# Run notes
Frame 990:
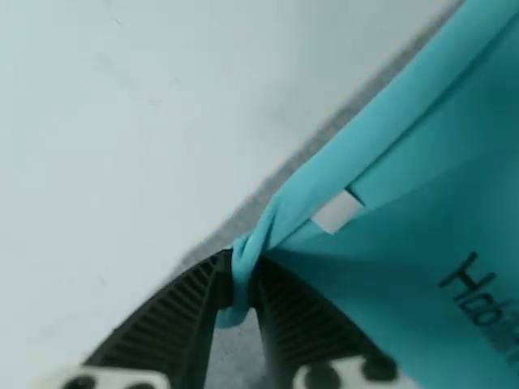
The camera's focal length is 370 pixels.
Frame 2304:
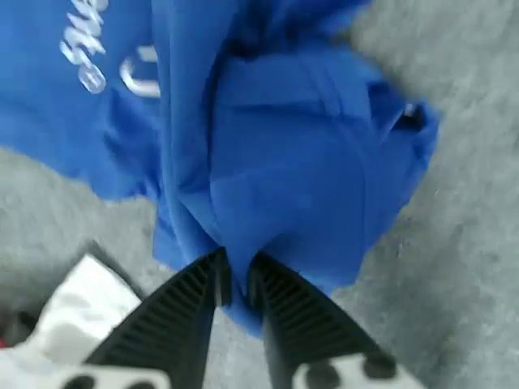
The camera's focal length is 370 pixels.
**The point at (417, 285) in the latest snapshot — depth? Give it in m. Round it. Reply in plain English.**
0.22 m.

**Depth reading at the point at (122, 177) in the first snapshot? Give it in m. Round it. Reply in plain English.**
Its depth is about 0.32 m.

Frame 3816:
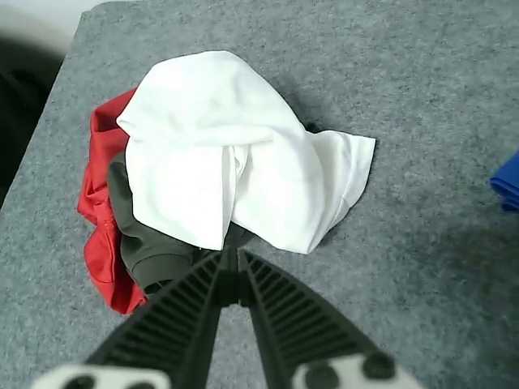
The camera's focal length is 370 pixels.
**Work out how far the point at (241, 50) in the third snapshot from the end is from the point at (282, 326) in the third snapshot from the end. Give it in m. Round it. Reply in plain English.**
About 0.25 m.

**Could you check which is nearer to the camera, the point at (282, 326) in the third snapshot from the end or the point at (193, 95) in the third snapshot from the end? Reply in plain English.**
The point at (282, 326) in the third snapshot from the end is closest.

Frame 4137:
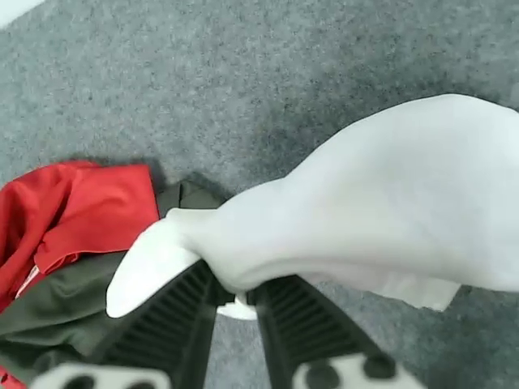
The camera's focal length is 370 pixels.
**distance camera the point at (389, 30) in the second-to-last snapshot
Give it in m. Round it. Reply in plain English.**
About 0.37 m.

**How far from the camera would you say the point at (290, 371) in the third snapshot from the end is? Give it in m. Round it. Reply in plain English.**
Maybe 0.08 m.

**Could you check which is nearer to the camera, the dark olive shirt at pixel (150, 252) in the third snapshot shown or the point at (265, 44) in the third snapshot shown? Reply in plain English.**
Should be the dark olive shirt at pixel (150, 252) in the third snapshot shown.

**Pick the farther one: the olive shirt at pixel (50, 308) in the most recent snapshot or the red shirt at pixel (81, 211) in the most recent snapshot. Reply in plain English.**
The farther one is the red shirt.

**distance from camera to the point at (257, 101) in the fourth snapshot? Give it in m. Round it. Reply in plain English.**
0.32 m, roughly.

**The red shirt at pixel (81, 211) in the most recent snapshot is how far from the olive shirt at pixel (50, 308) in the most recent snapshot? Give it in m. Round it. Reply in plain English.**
~0.08 m

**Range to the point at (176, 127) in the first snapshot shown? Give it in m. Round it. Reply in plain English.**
Looks like 0.31 m.

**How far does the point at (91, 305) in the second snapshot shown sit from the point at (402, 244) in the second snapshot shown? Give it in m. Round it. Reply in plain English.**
Straight line: 0.19 m.

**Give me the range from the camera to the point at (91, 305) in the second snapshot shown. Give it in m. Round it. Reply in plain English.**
0.22 m or so.

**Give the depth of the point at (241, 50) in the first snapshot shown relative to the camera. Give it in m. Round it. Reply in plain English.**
Depth: 0.29 m.

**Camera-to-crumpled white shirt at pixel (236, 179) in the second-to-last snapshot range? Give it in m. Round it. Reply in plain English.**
0.27 m or so.

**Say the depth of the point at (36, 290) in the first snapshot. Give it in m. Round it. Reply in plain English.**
Approximately 0.35 m.

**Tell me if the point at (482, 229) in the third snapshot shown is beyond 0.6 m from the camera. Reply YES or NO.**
NO.

